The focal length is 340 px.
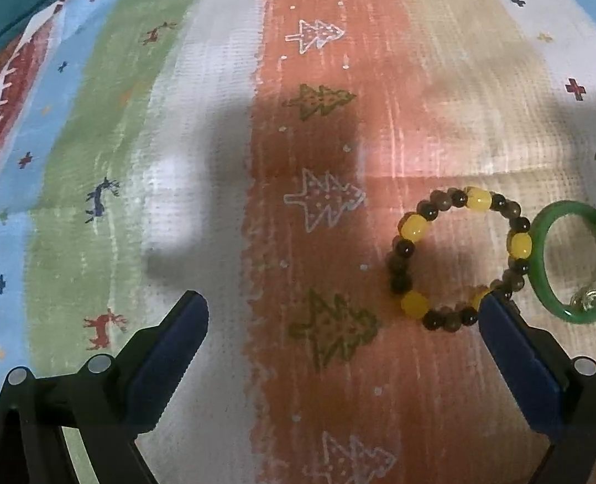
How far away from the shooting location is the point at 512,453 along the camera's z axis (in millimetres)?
125

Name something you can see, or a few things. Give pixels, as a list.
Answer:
- small ring (589, 296)
- bead bracelet (458, 257)
- green bangle (579, 261)

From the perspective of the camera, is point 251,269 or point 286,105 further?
point 286,105

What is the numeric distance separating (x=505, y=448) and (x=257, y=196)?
7.42 inches

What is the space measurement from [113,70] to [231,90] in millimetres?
129

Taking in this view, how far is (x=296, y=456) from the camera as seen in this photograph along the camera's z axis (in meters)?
0.138

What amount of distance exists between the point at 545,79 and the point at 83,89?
1.238 ft

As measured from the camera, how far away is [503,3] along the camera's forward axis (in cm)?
19.9

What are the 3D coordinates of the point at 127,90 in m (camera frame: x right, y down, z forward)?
(-0.136, -0.111, 0.220)

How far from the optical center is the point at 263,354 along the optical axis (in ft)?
0.512

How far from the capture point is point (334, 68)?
198 mm

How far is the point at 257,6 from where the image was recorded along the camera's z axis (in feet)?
0.744

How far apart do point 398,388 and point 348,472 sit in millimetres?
49

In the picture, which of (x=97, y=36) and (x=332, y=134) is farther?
(x=97, y=36)

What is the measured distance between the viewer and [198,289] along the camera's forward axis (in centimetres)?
17.0

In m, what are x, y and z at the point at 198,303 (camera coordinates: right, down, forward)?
(-0.034, 0.021, 0.110)

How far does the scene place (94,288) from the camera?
0.182m
